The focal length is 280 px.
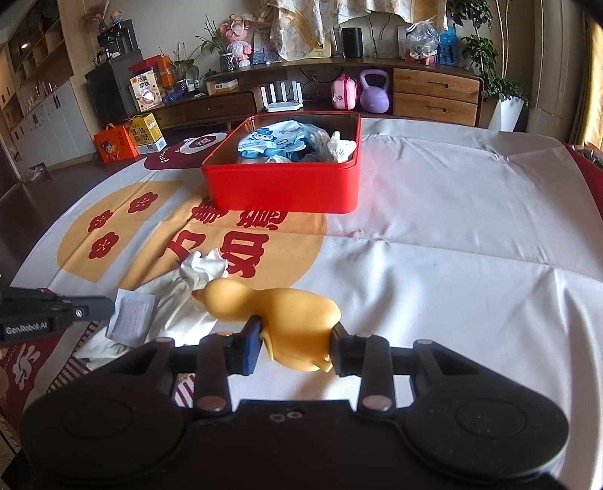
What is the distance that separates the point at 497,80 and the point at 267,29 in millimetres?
1444

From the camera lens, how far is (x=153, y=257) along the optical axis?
0.29 m

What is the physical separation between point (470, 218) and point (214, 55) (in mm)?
2105

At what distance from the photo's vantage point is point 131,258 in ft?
0.98

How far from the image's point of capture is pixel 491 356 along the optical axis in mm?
166

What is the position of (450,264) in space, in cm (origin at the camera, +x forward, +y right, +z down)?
(22.9, 14.1, 0.7)

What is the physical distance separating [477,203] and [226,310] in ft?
1.03

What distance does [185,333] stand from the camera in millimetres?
190

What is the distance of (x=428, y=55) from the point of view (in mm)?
1123

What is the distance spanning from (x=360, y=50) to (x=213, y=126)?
48.22 inches

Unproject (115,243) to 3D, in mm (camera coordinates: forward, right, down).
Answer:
(327, -247, -18)

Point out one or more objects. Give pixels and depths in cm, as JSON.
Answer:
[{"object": "yellow rubber duck", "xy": [279, 313], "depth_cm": 12.9}, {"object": "purple kettlebell", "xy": [373, 92], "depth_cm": 133.0}, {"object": "open red tin box", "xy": [281, 189], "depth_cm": 29.8}, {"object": "wooden sideboard", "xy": [433, 92], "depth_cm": 118.8}]

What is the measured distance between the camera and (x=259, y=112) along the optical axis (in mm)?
1613

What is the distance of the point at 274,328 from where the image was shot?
12.8cm

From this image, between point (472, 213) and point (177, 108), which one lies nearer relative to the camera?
point (472, 213)

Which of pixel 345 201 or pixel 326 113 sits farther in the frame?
pixel 326 113

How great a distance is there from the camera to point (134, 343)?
0.20 meters

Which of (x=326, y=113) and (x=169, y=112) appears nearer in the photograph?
(x=326, y=113)
